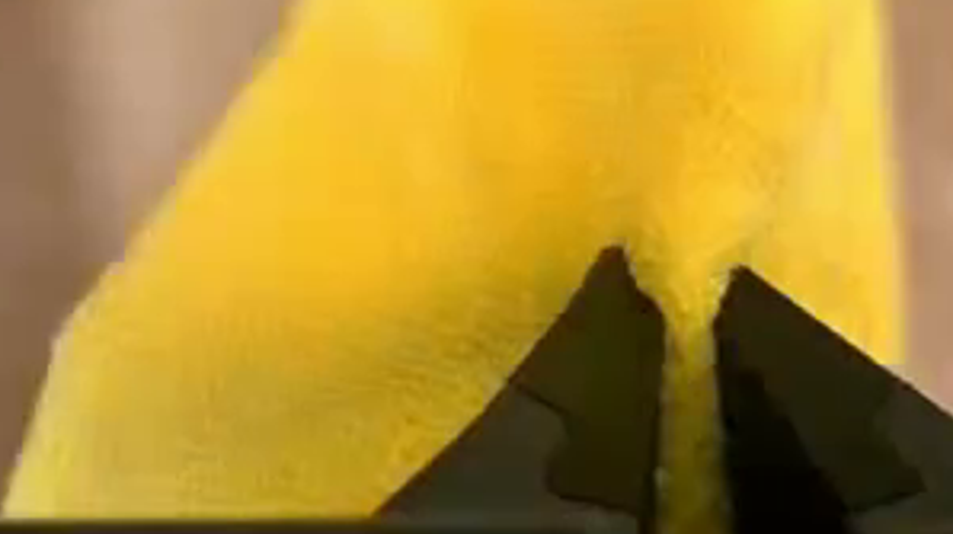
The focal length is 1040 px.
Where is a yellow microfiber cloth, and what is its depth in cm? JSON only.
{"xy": [567, 78], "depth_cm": 12.7}
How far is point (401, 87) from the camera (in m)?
0.13
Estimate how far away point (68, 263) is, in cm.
12.1
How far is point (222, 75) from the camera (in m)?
0.13
